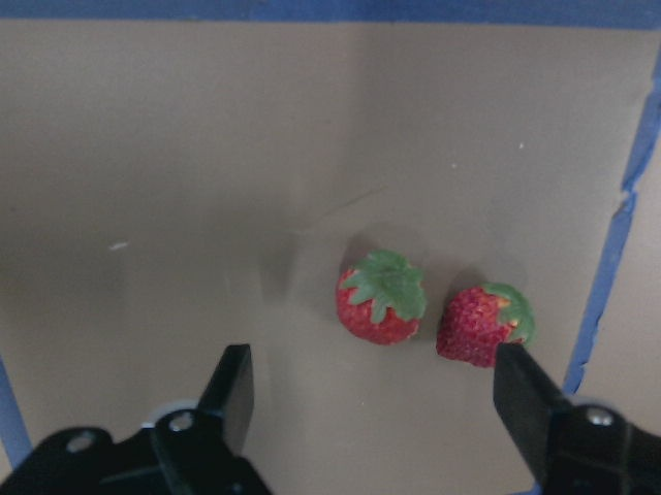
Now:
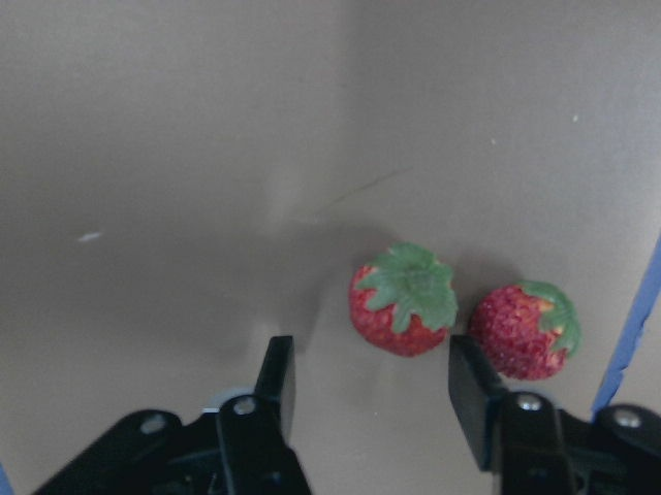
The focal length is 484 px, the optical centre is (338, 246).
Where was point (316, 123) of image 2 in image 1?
[307, 151]
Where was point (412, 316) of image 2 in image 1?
[387, 309]
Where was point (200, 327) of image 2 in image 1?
[210, 324]
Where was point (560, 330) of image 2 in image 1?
[515, 323]
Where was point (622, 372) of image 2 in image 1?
[583, 367]
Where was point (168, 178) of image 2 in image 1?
[186, 197]
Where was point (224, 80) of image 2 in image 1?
[232, 119]
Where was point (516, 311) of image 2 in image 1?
[479, 308]
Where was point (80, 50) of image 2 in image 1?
[119, 96]
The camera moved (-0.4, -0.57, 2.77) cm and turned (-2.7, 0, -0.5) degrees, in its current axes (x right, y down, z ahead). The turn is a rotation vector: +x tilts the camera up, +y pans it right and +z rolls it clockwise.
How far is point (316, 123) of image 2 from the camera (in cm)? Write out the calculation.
In image 1: (307, 151)
Lens distortion: small
Corrected for the turn = (307, 151) rotated by (2.7, 0, 0.5) degrees = (308, 127)
Parallax in x = 308 − 316 = -8 px, too small to triangulate
Depth by eye ≈ 12.8 cm
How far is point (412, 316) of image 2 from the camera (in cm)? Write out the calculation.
In image 1: (387, 309)
Lens distortion: small
Corrected for the turn = (387, 309) rotated by (2.7, 0, 0.5) degrees = (386, 286)
Parallax in y = 286 − 316 = -30 px
Pixels from centre = 286 − 246 = 40 px
Depth = (focal length × move down − pixels from centre × move ahead) / parallax = (484 × (-0.57) − 40 × 2.77) / (-30) = (-275.88 − 110.8) / (-30) = -386.68 / (-30) = 12.9 cm
